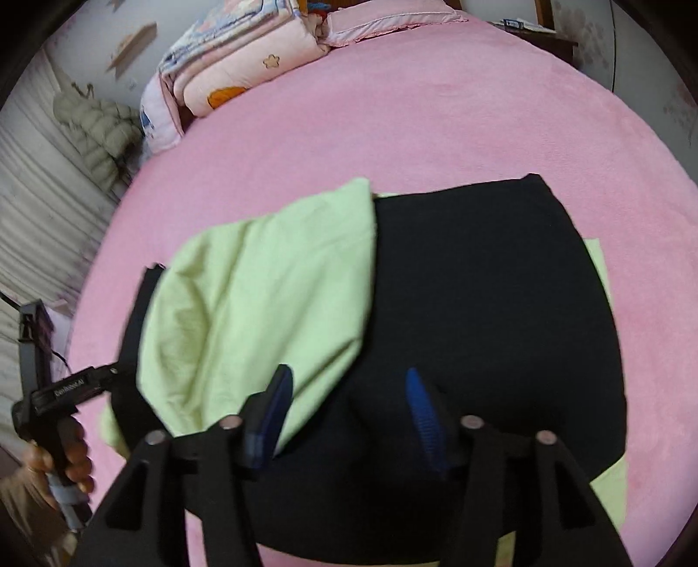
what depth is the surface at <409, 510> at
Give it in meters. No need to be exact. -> Roughly 0.12 m from the viewpoint.
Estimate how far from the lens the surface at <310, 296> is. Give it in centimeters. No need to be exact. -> That's 20 cm.
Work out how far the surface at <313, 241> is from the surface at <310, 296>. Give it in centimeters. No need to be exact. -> Estimated: 5 cm.
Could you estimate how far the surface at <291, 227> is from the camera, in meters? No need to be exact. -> Close to 0.24 m.
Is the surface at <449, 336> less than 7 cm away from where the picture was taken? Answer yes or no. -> no
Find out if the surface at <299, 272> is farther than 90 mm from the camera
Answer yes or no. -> yes
